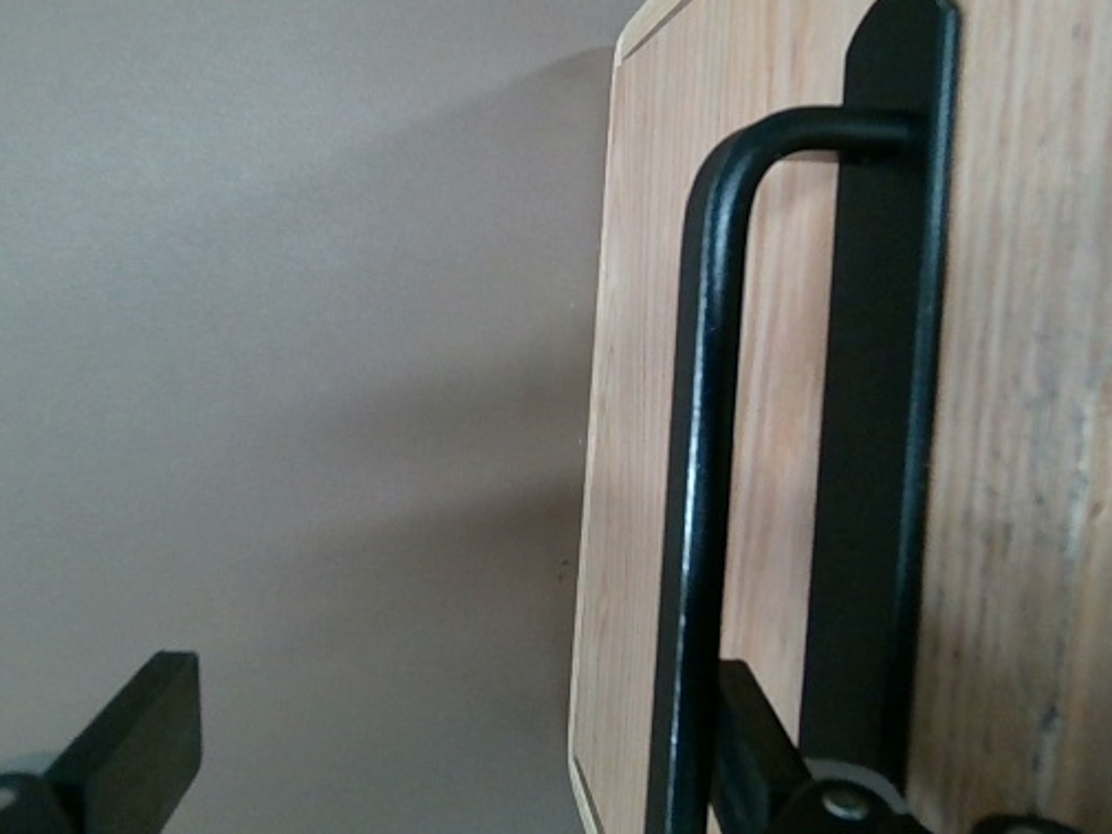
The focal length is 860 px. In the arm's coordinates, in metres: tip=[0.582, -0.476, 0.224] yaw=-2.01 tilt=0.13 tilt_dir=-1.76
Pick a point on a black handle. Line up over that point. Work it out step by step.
Black handle: at (888, 130)
Going straight down, the gripper lands at: (413, 404)
Gap right in the picture ≈ 0.074 m
Gap up in the picture ≈ 0.090 m
Picture right, in the arm's axes = (cos(yaw), sin(yaw)) = (cos(-2.01), sin(-2.01)) = (-0.425, -0.905)
Picture up, in the arm's axes = (-sin(yaw), cos(yaw)) = (0.905, -0.425)
Move = gap right * picture right + gap up * picture up = 0.074 * (-0.425, -0.905) + 0.090 * (0.905, -0.425) = (0.050, -0.105) m
New position = tip + move = (0.582, -0.476) + (0.050, -0.105) = (0.632, -0.581) m
Length of the move = sqrt(0.050^2 + (-0.105)^2) = 0.116 m
Lined up to begin with (within 0.02 m)? 0.116 >= 0.02, so no
